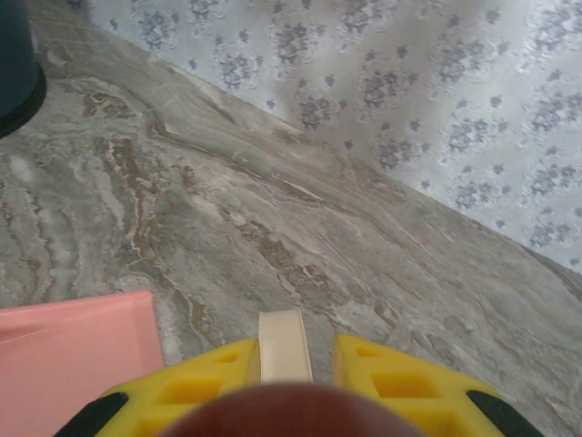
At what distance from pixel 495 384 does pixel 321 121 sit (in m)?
0.346

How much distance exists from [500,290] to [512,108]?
8.10 inches

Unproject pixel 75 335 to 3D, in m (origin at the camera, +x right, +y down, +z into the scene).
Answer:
(-0.142, 0.076, 0.231)

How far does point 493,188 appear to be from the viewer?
0.449m

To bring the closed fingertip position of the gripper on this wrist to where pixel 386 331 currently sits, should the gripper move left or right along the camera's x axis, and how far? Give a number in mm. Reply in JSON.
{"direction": "right", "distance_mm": 83}

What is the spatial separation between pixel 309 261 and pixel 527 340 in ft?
0.824

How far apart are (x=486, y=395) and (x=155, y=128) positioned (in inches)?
15.50

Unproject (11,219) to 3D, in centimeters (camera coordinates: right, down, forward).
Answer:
(-21.4, 0.1, 26.7)

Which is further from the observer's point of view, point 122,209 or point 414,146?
point 414,146

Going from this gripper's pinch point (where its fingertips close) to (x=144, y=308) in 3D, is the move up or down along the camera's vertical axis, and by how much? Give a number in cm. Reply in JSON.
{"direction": "down", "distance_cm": 2.9}

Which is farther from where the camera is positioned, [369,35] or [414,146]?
[414,146]

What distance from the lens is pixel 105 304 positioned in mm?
238

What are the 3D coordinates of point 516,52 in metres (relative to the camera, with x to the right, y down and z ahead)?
(0.225, -0.167, 0.352)

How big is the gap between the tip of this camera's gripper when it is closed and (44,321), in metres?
0.203

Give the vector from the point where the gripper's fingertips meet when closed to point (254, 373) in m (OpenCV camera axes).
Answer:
(-0.010, 0.000, -0.012)

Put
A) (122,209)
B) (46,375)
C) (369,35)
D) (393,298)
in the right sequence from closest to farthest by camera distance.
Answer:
(46,375), (122,209), (393,298), (369,35)

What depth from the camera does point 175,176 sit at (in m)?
0.352

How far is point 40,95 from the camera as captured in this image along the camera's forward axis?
35.0cm

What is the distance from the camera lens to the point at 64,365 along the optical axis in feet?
0.720

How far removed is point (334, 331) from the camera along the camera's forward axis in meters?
0.301

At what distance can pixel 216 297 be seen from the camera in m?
0.285

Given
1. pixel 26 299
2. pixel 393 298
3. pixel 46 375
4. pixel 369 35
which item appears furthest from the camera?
pixel 369 35

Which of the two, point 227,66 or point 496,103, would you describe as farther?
point 227,66

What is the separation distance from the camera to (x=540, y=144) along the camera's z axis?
0.399 m

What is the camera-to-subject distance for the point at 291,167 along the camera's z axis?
1.387ft

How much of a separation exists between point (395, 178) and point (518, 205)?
0.523 ft

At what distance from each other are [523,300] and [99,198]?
46.5 centimetres
